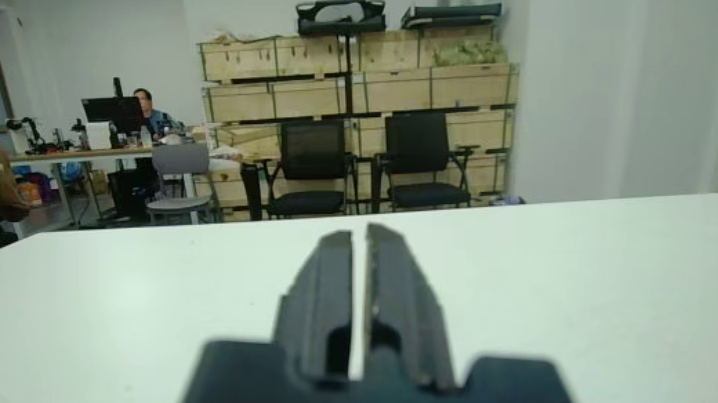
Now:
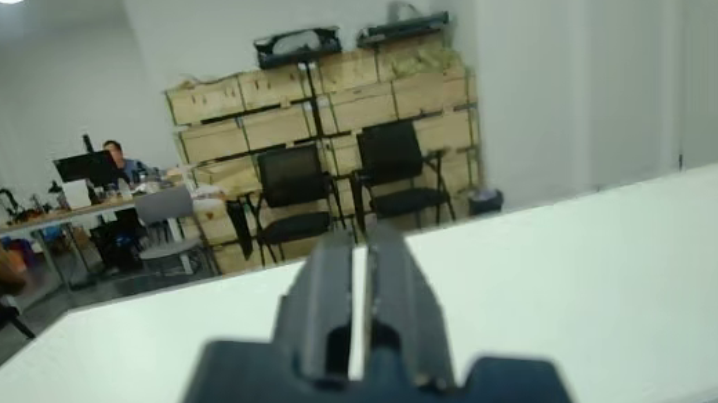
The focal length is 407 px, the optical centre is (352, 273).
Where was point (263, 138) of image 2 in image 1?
[291, 107]
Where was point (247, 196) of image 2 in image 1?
[264, 163]
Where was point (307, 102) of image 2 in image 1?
[341, 77]
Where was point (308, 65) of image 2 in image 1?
[348, 39]
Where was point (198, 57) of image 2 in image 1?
[239, 14]
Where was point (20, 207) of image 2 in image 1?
[40, 139]
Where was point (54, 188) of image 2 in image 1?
[78, 126]
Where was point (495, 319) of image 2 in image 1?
[481, 301]
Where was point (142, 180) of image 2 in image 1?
[166, 132]
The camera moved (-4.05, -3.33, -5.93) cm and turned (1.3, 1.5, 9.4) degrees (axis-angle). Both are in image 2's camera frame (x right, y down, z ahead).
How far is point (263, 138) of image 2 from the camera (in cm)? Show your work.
In image 1: (291, 107)
Lens distortion: small
Corrected for the turn = (291, 107) rotated by (-1.3, -1.5, -9.4) degrees = (255, 130)
Disparity in x = 255 - 263 = -8 px, too small to triangulate
Depth: about 262.1 cm
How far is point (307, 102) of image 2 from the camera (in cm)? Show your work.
In image 1: (341, 77)
Lens distortion: small
Corrected for the turn = (341, 77) rotated by (-1.3, -1.5, -9.4) degrees = (300, 93)
Disparity in y = 93 - 102 = -9 px, too small to triangulate
Depth: about 257.7 cm
